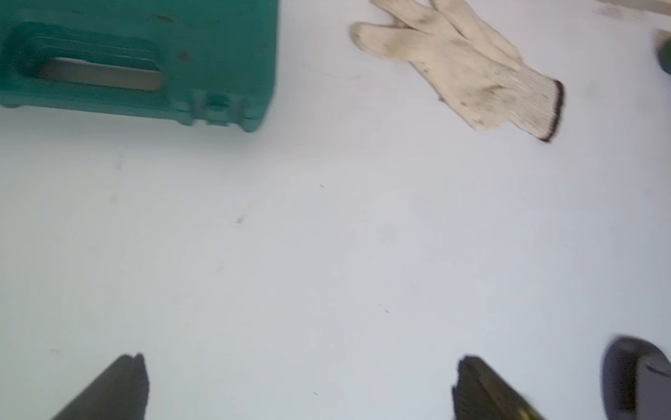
What depth does the camera see point [88, 190] at, in cm? Answer: 25.1 cm
Camera distance of point [517, 378], in cm? Answer: 32.7 cm
At what distance from the camera does point [207, 0] appear, in cm? Answer: 24.2 cm
Who's closer to the camera, point [20, 138] or point [545, 245]? Answer: point [20, 138]
Distance of point [545, 245] relative to point [19, 392], in cm? Answer: 42.1 cm
What distance is point [19, 392] from the camera at, in cm? Answer: 22.6 cm
Judging from the image, how far is point [517, 378] from point [20, 138], in cm? Answer: 42.5 cm
